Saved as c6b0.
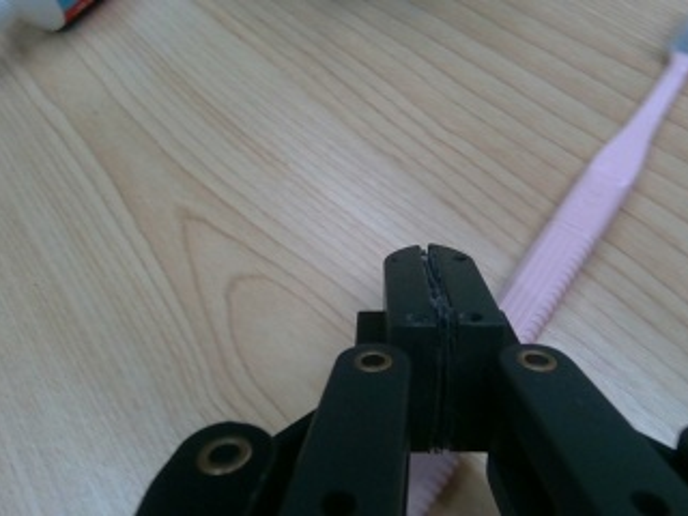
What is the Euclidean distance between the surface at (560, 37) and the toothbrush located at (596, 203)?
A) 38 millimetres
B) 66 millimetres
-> B)
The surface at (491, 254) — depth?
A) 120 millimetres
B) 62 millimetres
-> A)
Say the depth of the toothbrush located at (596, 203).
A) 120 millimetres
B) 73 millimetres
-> A)
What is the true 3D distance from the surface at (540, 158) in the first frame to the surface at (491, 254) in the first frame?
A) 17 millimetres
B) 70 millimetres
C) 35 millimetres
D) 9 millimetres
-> C)
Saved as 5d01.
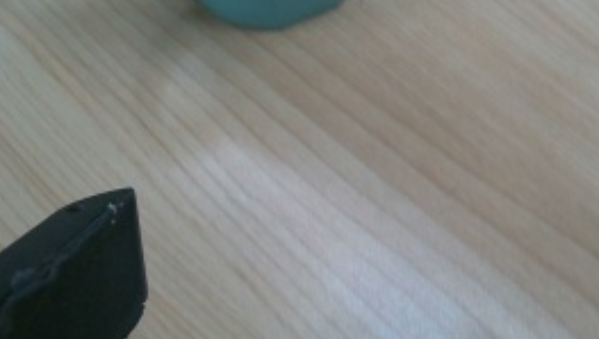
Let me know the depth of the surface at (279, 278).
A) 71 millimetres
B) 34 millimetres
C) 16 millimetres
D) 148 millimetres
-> D)
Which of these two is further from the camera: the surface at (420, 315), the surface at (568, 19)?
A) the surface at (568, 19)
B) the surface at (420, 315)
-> A)
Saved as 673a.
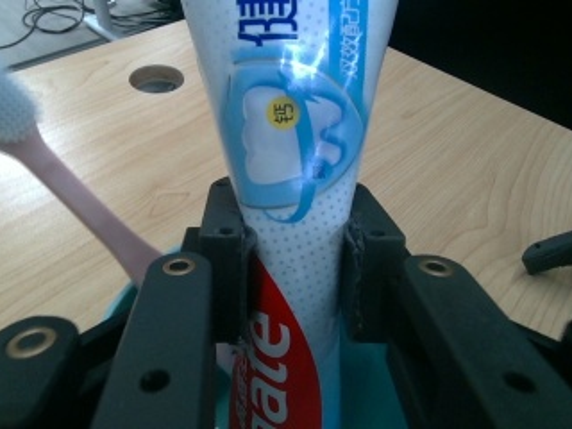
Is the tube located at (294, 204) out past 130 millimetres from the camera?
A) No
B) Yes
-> A)
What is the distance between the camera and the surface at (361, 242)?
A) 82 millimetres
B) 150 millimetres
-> A)
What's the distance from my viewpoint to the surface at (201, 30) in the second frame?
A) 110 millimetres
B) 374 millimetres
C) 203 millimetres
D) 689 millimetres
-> C)
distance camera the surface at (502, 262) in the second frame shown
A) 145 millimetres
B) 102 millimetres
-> A)
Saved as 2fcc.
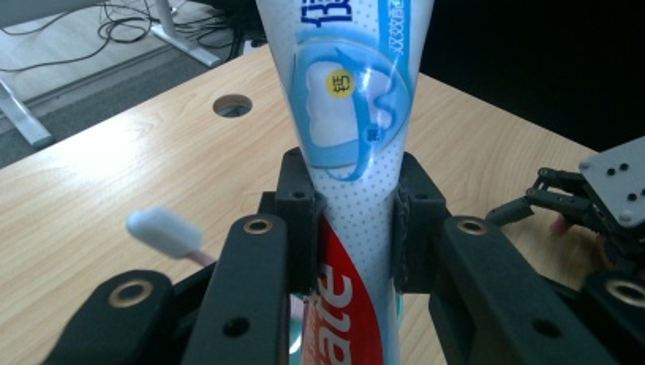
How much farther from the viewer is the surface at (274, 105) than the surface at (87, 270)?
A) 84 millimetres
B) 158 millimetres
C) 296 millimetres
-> B)
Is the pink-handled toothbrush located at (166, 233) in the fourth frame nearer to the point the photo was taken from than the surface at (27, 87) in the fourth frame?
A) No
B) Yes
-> B)
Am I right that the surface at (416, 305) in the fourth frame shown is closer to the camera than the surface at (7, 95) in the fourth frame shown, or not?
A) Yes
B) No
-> A)
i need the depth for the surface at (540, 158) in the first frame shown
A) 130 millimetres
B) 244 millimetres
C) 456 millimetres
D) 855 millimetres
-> A)
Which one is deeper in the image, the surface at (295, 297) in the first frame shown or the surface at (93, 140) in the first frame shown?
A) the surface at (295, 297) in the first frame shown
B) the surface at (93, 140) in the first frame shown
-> B)
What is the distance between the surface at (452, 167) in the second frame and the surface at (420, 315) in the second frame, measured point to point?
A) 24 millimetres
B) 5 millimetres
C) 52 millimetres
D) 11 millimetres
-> C)
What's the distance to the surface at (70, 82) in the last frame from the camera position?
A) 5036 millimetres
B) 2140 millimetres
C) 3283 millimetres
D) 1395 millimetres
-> D)
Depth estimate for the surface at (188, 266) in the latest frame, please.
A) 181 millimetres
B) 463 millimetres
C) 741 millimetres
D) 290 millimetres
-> D)
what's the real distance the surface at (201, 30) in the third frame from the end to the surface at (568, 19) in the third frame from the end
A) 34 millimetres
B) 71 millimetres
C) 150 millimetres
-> C)
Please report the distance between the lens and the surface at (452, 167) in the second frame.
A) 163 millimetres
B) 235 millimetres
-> A)
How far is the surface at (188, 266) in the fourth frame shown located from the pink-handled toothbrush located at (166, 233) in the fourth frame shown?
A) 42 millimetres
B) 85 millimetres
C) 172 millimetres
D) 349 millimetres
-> C)
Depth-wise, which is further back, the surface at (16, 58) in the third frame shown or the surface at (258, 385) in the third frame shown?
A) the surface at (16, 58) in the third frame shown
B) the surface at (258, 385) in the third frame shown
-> A)
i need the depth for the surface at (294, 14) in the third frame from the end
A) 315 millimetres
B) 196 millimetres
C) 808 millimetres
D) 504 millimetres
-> B)
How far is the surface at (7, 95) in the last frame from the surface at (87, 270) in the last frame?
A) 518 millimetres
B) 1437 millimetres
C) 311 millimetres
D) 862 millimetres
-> B)
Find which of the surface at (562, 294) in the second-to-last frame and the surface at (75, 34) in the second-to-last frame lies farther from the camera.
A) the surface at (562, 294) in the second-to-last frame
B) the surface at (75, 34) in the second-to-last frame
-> B)
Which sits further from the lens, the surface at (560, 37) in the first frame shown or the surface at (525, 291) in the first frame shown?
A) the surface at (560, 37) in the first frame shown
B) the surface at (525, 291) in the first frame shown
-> A)
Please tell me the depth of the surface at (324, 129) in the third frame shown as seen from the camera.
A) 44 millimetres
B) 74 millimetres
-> B)
